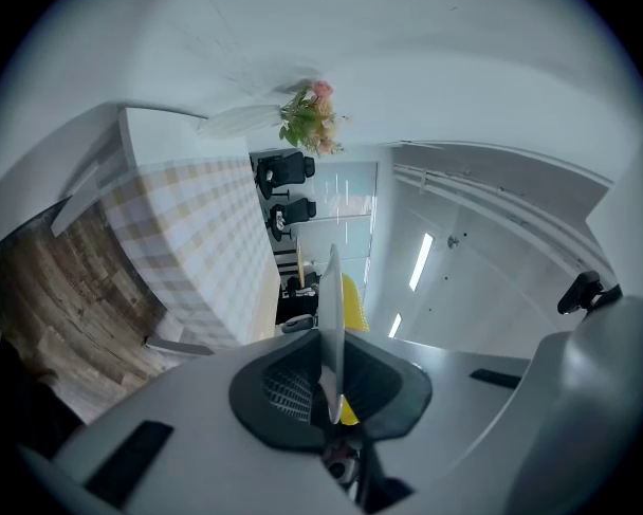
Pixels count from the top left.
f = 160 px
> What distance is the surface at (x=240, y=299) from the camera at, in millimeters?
About 481 mm
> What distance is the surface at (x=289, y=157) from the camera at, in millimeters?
About 2127 mm
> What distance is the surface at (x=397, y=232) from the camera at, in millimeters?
About 3559 mm
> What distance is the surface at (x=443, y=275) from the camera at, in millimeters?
About 2968 mm
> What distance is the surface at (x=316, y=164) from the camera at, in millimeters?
About 2537 mm
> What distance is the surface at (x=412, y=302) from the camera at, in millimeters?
About 3990 mm
